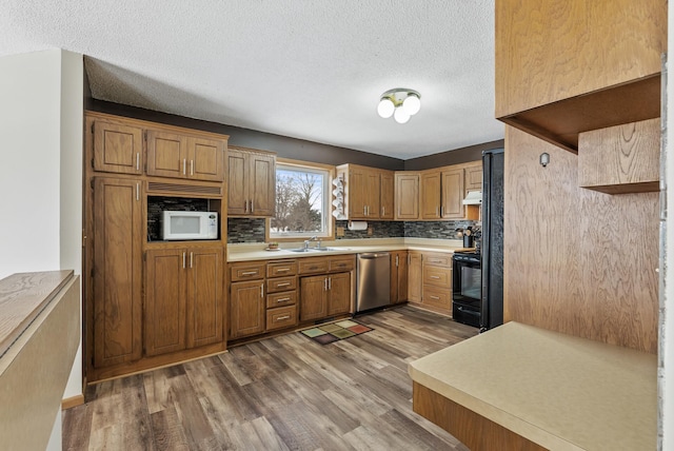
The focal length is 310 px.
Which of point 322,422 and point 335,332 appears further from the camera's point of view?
point 335,332

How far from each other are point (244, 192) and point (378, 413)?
260 centimetres

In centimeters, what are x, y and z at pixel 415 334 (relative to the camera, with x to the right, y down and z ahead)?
(92, 128, 360)

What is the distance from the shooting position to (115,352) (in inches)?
100

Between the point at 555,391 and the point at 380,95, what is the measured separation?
2.68 meters

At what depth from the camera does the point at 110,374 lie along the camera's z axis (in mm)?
2545

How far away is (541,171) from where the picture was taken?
125cm

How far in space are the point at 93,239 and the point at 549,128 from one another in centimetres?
302

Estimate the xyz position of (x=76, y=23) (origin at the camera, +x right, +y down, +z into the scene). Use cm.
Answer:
(-157, -122, 185)

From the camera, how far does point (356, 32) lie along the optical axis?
1.94 metres

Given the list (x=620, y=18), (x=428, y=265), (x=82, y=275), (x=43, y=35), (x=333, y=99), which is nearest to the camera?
(x=620, y=18)

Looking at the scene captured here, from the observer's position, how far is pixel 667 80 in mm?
434

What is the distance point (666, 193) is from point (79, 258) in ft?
9.65

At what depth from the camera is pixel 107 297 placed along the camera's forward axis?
2500 millimetres

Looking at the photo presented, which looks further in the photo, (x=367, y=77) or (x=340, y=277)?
(x=340, y=277)

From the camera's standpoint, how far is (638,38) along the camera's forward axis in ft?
1.78

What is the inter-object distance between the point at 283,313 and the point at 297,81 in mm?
2430

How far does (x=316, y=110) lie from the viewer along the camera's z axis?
3.27m

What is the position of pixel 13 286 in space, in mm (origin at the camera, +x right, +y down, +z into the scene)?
(-1088, 204, 1032)

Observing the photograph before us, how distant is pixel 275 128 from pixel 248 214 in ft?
3.85

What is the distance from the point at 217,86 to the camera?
271 centimetres

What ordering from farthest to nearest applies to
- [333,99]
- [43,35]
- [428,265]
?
[428,265]
[333,99]
[43,35]
